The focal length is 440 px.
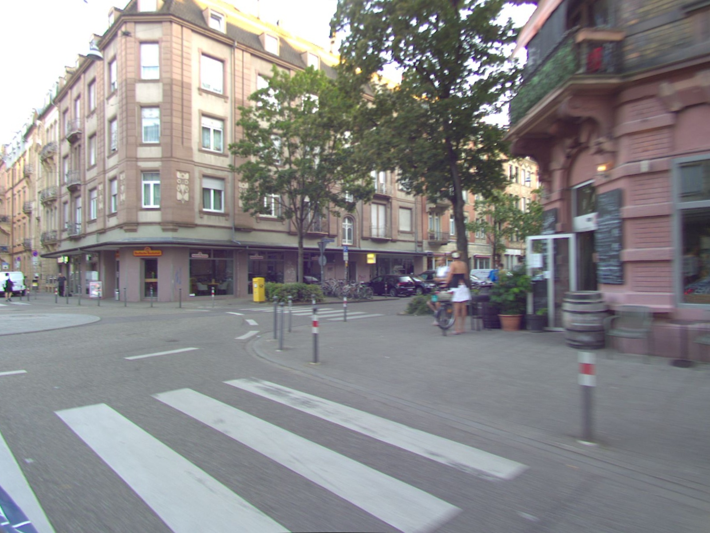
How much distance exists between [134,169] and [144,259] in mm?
4860

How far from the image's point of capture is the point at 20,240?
4763cm

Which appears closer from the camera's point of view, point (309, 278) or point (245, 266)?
point (245, 266)

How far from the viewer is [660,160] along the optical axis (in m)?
7.24

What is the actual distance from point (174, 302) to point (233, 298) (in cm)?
366

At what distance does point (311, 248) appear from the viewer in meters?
31.2

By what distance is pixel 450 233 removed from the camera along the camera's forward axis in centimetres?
4448

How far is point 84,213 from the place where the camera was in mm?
29651

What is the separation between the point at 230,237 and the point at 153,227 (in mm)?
4439

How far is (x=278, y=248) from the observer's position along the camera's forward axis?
27763 millimetres

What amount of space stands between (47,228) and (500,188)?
39.2 metres

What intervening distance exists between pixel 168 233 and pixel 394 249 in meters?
19.5

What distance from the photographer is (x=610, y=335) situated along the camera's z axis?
25.7 feet

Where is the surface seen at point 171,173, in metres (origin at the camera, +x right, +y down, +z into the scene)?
(-10.14, -4.99, 24.03)

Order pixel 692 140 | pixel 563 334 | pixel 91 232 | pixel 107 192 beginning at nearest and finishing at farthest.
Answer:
1. pixel 692 140
2. pixel 563 334
3. pixel 107 192
4. pixel 91 232

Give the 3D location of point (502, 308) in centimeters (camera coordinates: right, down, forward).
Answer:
(343, 95, 1050)

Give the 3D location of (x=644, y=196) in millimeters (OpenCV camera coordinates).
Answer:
(4710, -1101, 7416)

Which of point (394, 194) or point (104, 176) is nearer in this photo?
point (104, 176)

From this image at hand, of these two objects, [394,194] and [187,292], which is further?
[394,194]

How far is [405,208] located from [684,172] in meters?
32.7

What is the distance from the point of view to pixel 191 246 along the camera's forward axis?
23.6 m

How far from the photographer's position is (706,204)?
6.92m

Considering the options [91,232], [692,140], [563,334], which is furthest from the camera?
[91,232]
